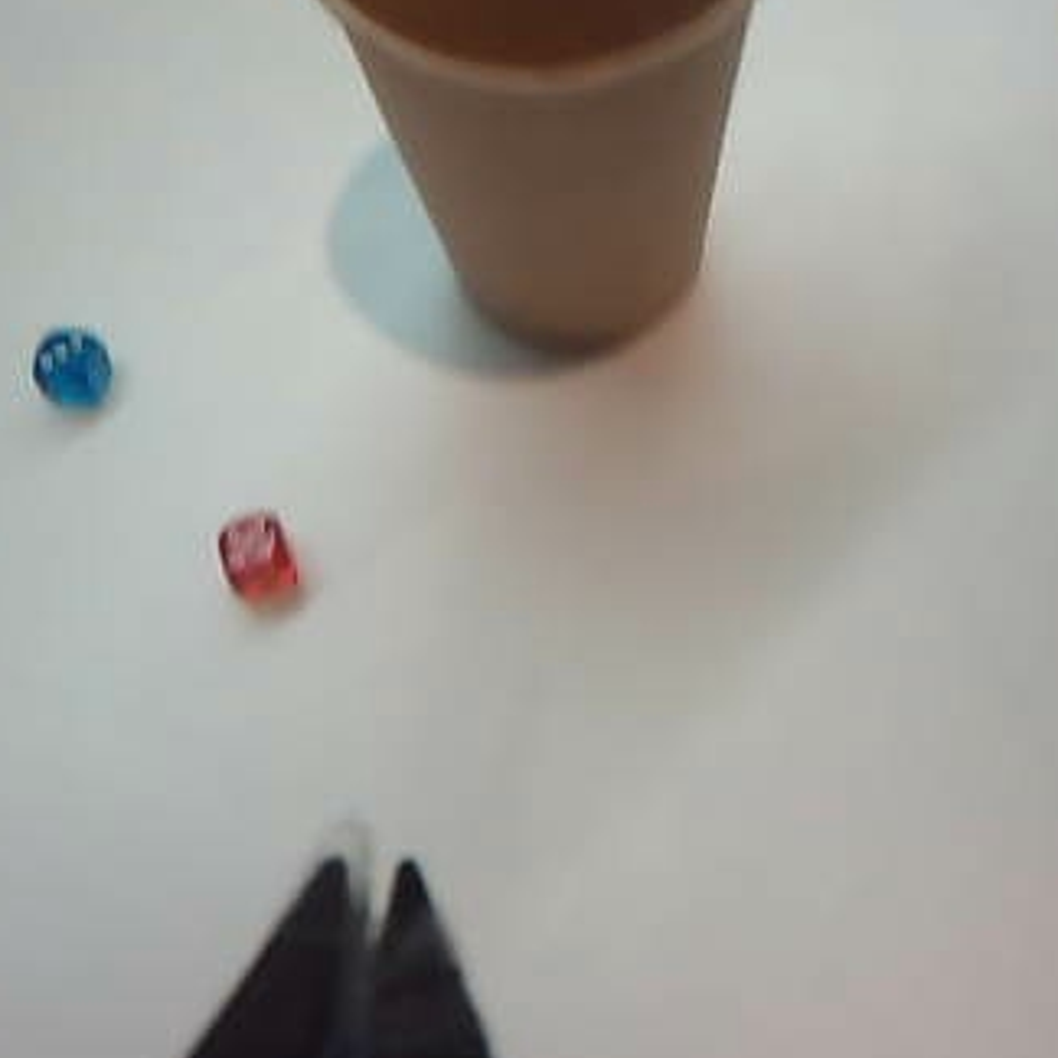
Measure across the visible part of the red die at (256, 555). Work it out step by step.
Actual size ≈ 1.9 cm
Edges: (239, 516), (278, 606)
Apparent size = √((278 - 239)² + (606 - 516)²) = 98 px
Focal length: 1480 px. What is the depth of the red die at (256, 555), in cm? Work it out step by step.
Depth = focal length × actual size / apparent size = 1480 × 1.9 / 98 = 28.7 cm
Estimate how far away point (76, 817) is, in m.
0.257
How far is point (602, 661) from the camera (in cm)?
26.2
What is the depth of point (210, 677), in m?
0.269
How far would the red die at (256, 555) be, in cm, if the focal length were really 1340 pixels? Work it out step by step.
Depth = focal length × actual size / apparent size = 1340 × 1.9 / 98 = 26.0 cm
